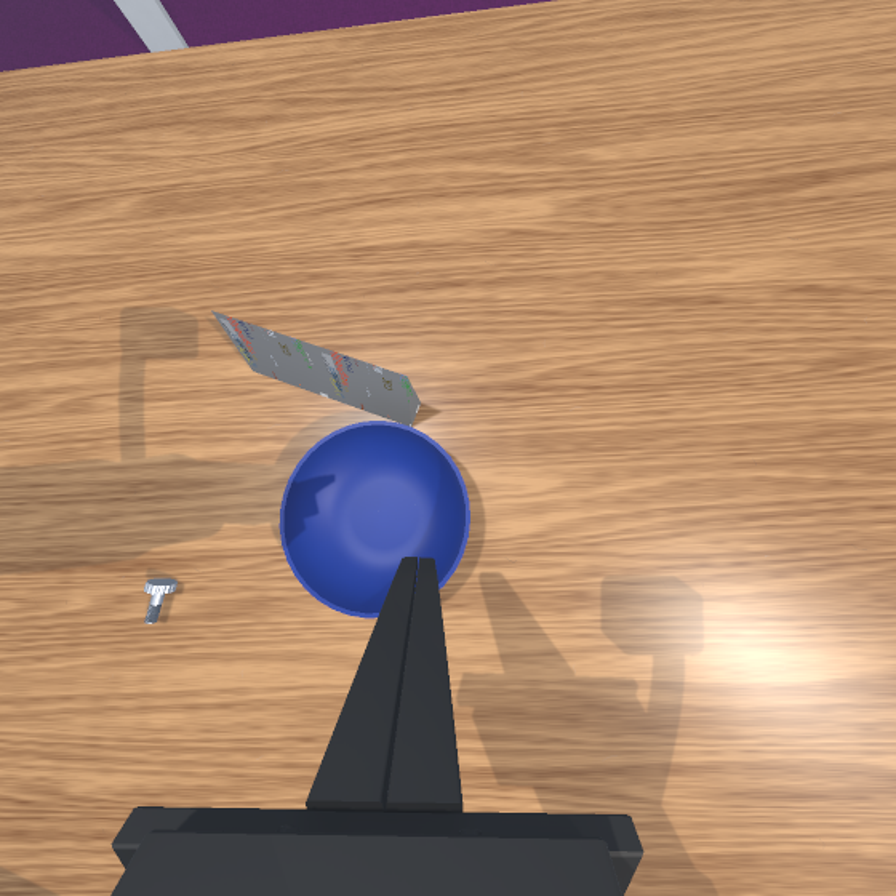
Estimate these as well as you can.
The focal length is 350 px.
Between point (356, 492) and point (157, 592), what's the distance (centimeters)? 16 cm
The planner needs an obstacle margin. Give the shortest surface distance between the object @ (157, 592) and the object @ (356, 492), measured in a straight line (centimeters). 11 cm
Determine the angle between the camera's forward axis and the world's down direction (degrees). 9 degrees
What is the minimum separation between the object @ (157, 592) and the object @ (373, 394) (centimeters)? 18 cm
